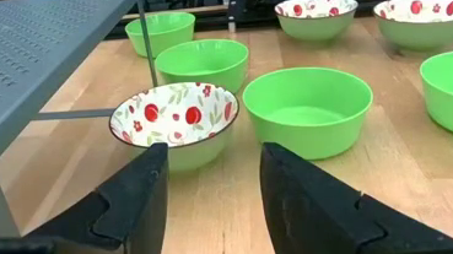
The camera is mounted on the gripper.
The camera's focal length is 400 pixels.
How far is the patterned bowl at column 181, row 115 from my fingertips in inches? Answer in a sentence.
I'd put it at 12.5 in.
